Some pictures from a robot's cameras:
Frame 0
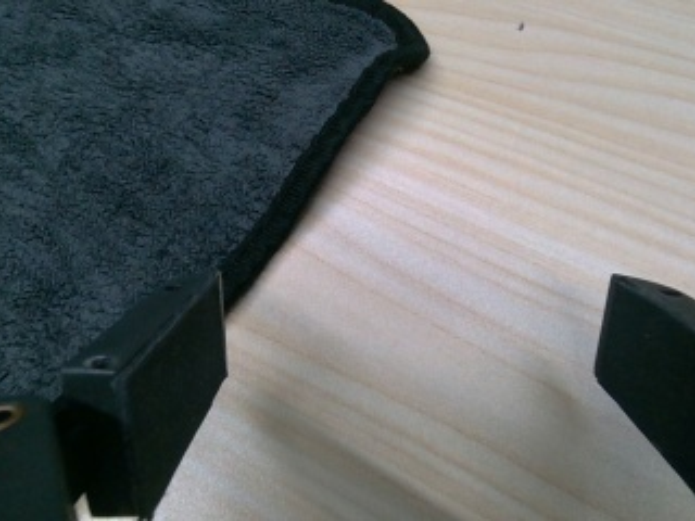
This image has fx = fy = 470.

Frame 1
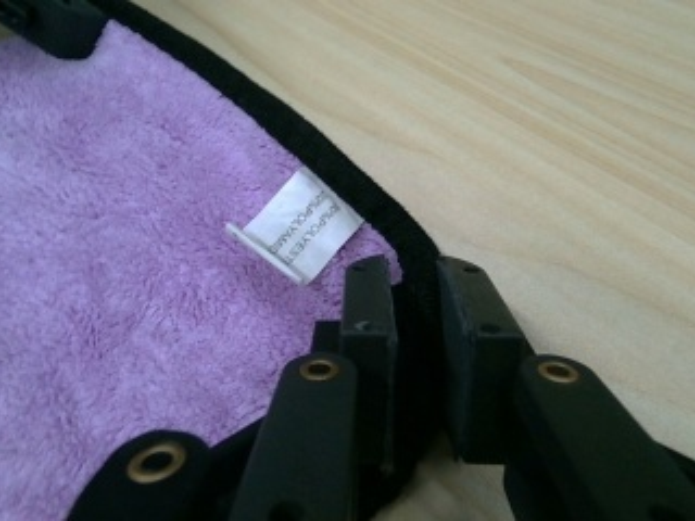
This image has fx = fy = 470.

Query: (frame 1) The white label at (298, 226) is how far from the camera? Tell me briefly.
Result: It's about 0.105 m away.
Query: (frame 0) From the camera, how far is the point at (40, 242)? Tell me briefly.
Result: Somewhere near 0.123 m.
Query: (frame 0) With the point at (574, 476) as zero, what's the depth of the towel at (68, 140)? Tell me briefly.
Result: by 0.051 m
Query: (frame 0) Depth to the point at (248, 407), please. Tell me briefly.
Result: Looks like 0.116 m.
